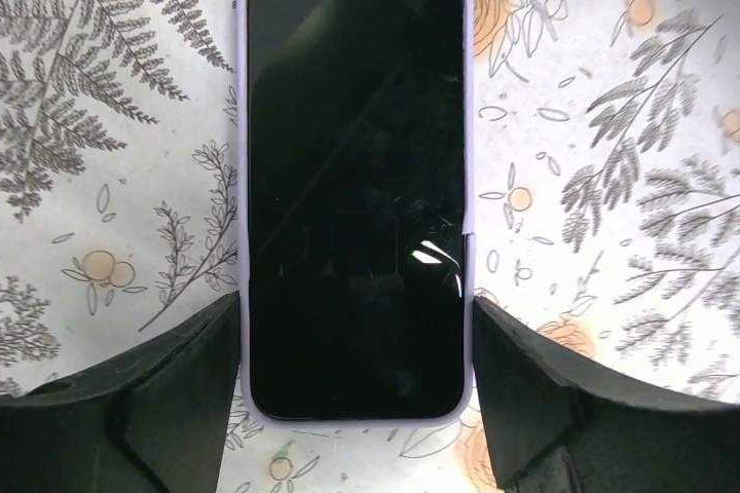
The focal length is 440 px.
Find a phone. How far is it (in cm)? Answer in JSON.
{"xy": [355, 154], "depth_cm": 14.2}
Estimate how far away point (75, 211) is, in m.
0.142
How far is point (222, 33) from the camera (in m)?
0.147
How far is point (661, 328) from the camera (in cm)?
17.9
